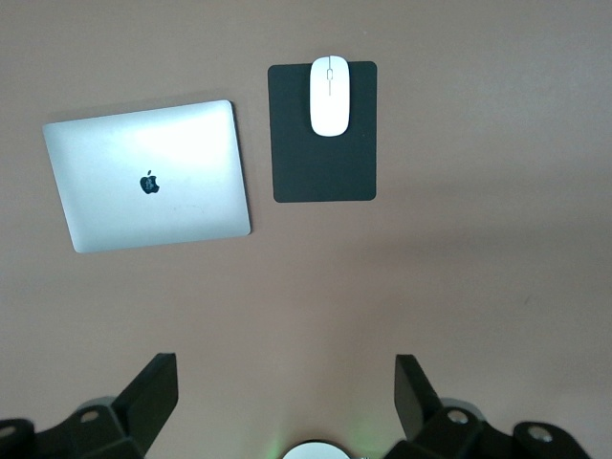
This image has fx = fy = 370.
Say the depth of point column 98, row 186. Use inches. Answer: 23.6in
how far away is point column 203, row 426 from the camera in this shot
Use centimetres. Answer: 70.5cm
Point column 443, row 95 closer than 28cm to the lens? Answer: No
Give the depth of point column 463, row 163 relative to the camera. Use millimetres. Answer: 582mm
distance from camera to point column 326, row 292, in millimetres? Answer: 636mm
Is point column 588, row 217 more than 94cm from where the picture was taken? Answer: No
